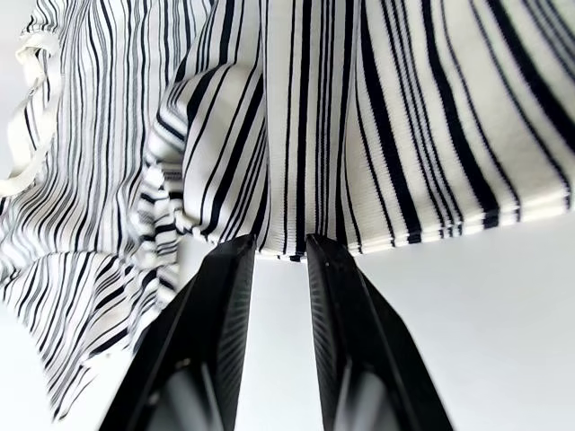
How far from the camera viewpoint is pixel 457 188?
0.254 ft

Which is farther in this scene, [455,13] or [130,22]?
[130,22]

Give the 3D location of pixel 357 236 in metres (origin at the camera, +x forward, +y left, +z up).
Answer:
(0.095, -0.024, -0.002)

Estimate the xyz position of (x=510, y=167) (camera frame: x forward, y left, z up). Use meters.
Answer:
(0.071, -0.058, 0.017)

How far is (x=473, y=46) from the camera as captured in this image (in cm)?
7.5

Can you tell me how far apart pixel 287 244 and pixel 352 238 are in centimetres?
2.4

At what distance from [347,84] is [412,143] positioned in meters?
0.03

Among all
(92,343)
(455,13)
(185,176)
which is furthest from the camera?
(92,343)

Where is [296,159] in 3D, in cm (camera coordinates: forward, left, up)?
(10.1, -0.3, 2.7)

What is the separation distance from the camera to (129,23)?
17.1 centimetres

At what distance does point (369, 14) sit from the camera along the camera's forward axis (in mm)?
93

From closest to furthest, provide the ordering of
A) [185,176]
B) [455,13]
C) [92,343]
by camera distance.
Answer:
[455,13]
[185,176]
[92,343]

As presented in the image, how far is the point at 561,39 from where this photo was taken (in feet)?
0.23

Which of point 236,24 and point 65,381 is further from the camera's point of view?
point 65,381

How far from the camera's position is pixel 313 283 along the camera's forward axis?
79 mm

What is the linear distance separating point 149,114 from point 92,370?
0.16 meters

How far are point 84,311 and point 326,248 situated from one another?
185mm

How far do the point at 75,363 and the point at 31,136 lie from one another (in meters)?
0.20

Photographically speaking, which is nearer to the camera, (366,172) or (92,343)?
(366,172)

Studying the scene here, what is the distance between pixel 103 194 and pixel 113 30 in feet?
0.36

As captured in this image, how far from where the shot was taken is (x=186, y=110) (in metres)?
0.12

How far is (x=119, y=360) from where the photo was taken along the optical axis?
161 mm

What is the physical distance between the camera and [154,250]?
0.14m
